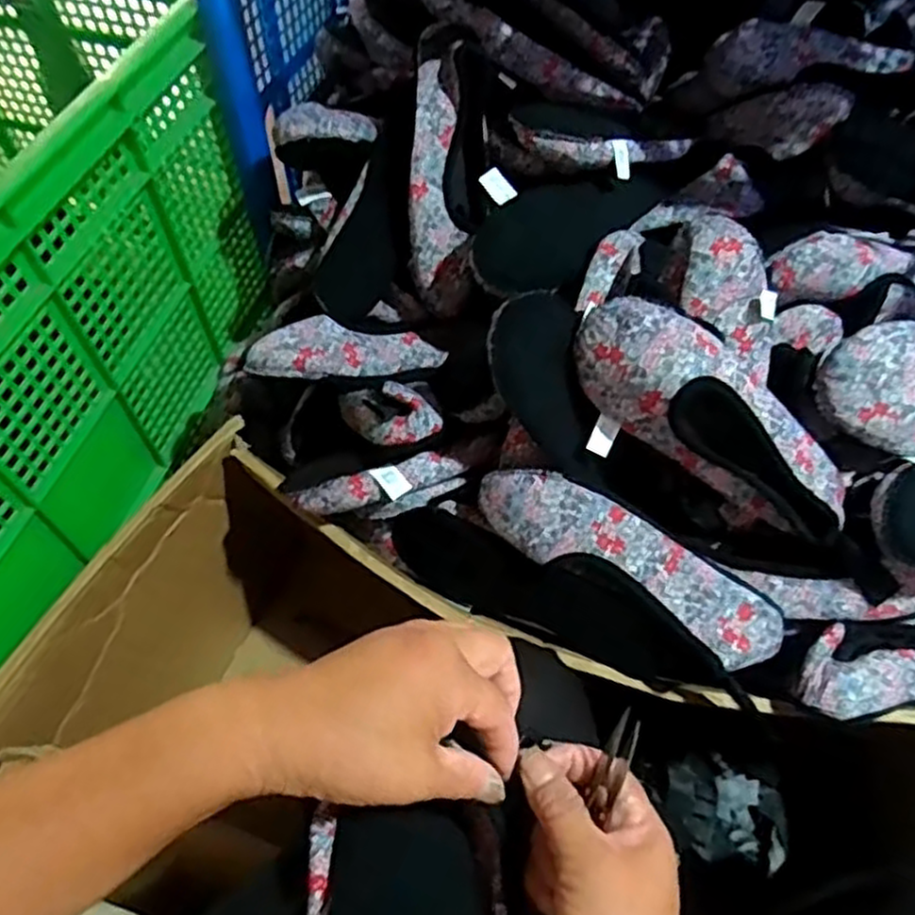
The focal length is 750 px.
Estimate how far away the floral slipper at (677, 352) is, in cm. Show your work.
Edges: (582, 318), (843, 525)
Real span across the line of sight ~ 26.0 cm
Span in pixels = sqrt((843 - 582)**2 + (525 - 318)**2) = 333 px
Depth = focal length * real span / span in pixels = 750 * 26.0 / 333 = 58.6 cm
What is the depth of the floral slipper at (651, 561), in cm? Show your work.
Edges: (482, 480), (780, 647)
Real span across the line of sight ~ 26.9 cm
Span in pixels = sqrt((780 - 482)**2 + (647 - 480)**2) = 342 px
Depth = focal length * real span / span in pixels = 750 * 26.9 / 342 = 59.0 cm
